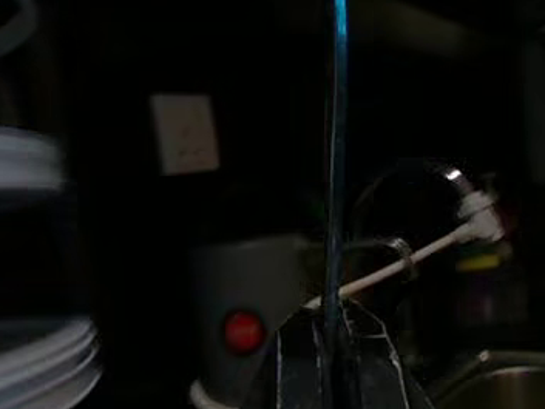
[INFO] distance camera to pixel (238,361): 587 millimeters
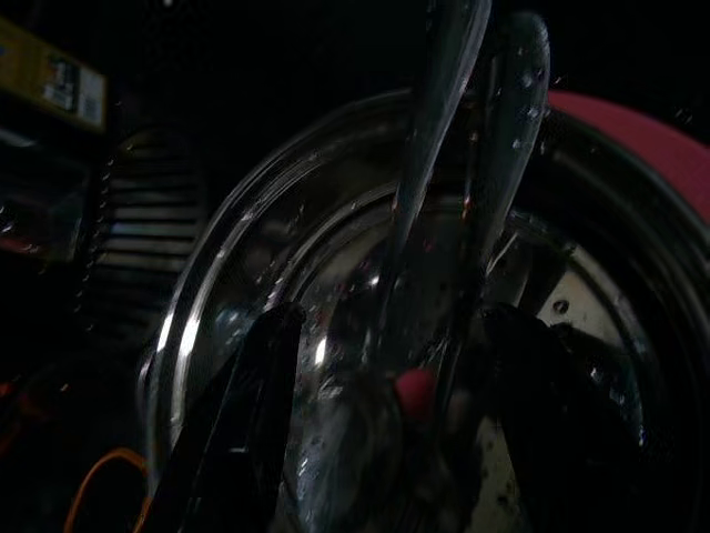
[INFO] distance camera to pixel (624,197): 97 millimeters
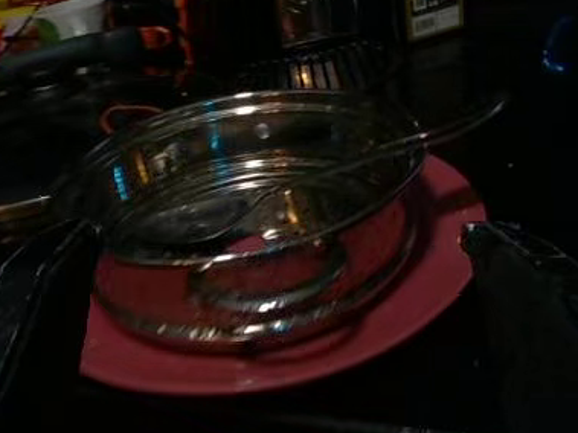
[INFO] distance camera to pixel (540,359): 85 millimeters
